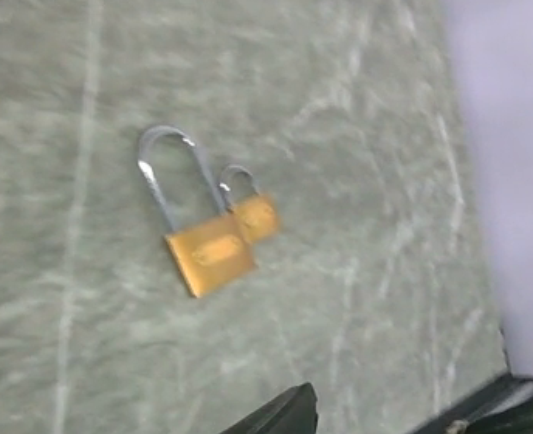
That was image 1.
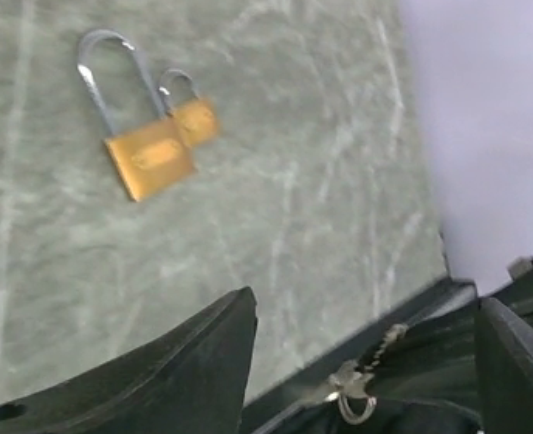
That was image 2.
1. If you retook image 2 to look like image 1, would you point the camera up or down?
Up.
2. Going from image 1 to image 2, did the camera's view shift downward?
Yes.
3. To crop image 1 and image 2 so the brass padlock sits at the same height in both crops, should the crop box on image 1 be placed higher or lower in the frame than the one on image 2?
Lower.
